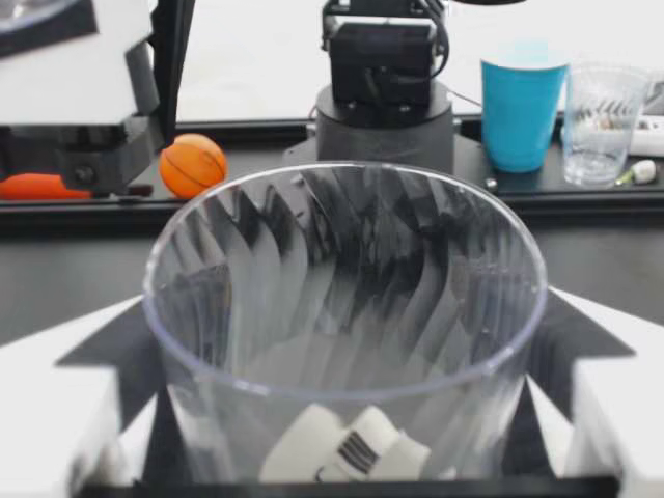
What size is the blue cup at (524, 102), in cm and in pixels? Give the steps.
Actual size ≈ 12.3 cm
Edges: (524, 44), (525, 171)
Apparent size = sqrt((525 - 524)^2 + (171 - 44)^2) = 127 px
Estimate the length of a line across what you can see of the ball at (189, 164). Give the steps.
Actual size ≈ 6.0 cm
Edges: (163, 179), (219, 148)
Apparent size = sqrt((219 - 163)^2 + (179 - 148)^2) = 64 px
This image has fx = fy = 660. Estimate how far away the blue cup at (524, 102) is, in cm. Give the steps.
Depth = focal length * actual size / apparent size = 660 * 12.3 / 127 = 63.9 cm
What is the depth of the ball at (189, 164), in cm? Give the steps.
Depth = focal length * actual size / apparent size = 660 * 6.0 / 64 = 61.9 cm
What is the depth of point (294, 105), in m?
0.808
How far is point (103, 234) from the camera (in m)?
0.600
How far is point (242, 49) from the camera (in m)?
0.814
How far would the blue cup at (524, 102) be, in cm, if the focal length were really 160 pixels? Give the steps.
Depth = focal length * actual size / apparent size = 160 * 12.3 / 127 = 15.5 cm
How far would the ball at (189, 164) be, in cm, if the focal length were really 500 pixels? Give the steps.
Depth = focal length * actual size / apparent size = 500 * 6.0 / 64 = 46.9 cm
